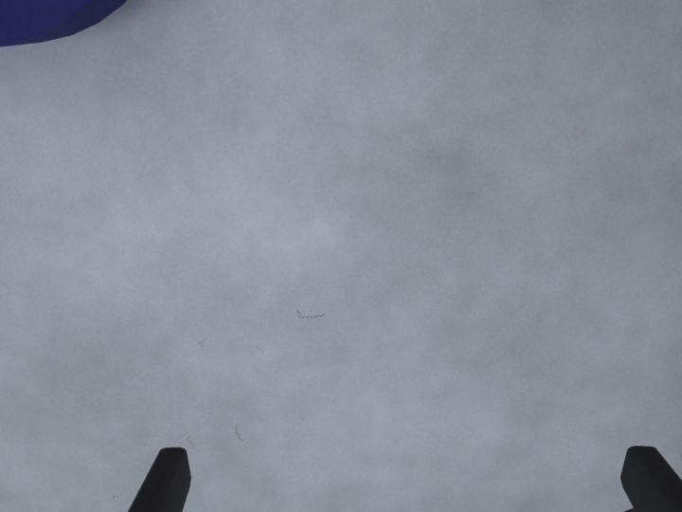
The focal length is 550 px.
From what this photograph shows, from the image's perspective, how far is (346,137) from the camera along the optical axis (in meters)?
0.16

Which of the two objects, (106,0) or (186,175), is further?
(186,175)

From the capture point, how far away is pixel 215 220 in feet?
0.57

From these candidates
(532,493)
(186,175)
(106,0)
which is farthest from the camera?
(532,493)

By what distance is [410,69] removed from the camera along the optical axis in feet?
0.51

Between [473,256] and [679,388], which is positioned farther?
[679,388]

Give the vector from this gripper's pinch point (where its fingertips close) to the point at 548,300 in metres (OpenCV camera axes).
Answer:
(0.057, -0.029, 0.070)

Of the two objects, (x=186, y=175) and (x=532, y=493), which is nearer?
(x=186, y=175)

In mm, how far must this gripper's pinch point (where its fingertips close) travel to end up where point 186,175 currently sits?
105

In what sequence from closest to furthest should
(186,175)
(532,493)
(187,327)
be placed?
(186,175)
(187,327)
(532,493)

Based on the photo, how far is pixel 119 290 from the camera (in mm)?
184

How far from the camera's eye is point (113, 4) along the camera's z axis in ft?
0.46

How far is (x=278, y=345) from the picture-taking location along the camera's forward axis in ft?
0.63

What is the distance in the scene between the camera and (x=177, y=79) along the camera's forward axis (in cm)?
15.6

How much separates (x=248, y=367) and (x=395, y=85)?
109mm

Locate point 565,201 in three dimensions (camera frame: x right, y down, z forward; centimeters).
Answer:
(7.0, -1.7, 17.2)

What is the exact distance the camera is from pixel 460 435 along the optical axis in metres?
0.21

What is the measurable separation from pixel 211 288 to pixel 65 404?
0.08 m

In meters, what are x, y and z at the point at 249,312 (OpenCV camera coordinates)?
(-0.031, 0.019, 0.188)

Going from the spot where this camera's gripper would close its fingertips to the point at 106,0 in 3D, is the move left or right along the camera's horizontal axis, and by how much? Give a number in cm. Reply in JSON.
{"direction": "left", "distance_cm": 7.1}

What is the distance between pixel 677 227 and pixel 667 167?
0.02m

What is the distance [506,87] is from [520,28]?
0.02 meters

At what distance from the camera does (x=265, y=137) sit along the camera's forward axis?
0.16 m

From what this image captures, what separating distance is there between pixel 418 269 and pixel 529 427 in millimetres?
81

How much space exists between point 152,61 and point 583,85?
0.404 ft

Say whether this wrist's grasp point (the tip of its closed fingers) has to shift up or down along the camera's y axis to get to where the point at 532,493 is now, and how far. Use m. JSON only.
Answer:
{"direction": "down", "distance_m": 0.053}

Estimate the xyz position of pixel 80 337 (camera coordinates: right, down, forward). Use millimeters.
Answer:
(-91, 28, 191)
